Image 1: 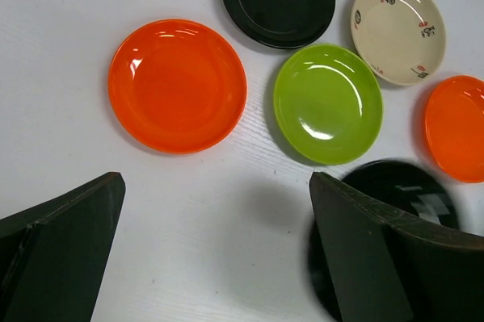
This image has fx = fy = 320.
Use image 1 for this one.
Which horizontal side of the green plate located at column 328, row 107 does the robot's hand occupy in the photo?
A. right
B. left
B
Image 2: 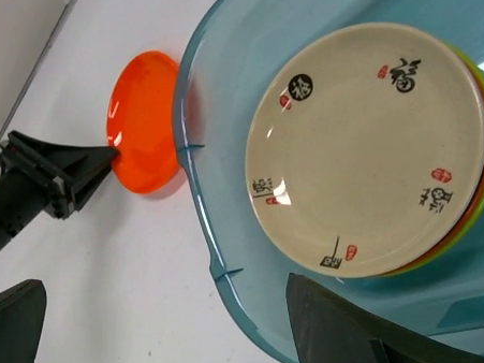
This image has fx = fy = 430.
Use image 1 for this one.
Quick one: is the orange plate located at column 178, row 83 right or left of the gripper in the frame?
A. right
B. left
B
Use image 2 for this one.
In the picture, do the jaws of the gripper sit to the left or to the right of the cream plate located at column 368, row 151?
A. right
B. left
B
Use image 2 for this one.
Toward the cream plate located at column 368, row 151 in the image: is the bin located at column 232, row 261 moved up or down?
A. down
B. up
B
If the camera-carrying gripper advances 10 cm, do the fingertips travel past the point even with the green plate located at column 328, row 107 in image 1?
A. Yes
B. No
B
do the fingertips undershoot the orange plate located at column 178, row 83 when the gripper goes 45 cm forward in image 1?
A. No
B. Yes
A
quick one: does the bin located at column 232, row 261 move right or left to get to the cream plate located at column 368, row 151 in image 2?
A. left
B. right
B
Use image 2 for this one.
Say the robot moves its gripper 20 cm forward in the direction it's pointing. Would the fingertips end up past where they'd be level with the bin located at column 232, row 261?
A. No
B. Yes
B
